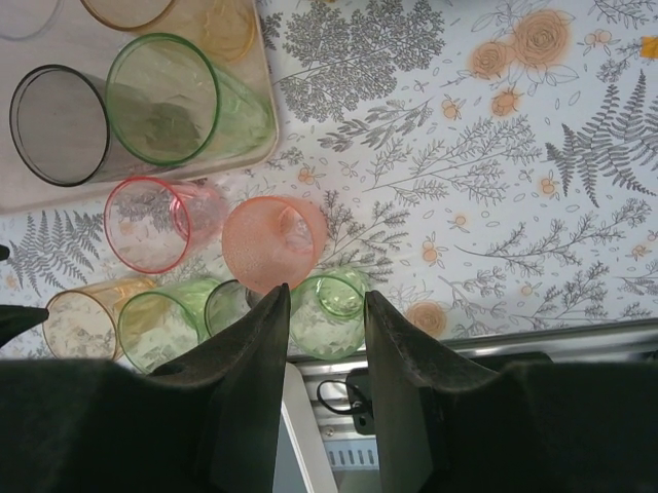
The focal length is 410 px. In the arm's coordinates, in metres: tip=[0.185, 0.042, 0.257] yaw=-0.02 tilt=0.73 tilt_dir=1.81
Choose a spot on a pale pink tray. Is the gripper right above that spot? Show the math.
Pale pink tray: pixel (62, 196)
Going straight down, the gripper lands at: (388, 223)
Error right in the image ≈ -0.370 m
Error up in the image ≈ 0.023 m
Image right, in the arm's axes = (cos(yaw), sin(yaw)) = (cos(-0.02), sin(-0.02)) = (1.000, -0.020)
Image up, in the arm's axes = (-sin(yaw), cos(yaw)) = (0.020, 1.000)
Move = error right * image right + error up * image up = -0.370 * (1.000, -0.020) + 0.023 * (0.020, 1.000) = (-0.370, 0.030) m
New position = tip + move = (0.185, 0.042) + (-0.370, 0.030) = (-0.185, 0.072) m
Distance to move = sqrt((-0.370)^2 + 0.030^2) = 0.371 m
Lined up (within 0.02 m)? 0.371 >= 0.02, so no
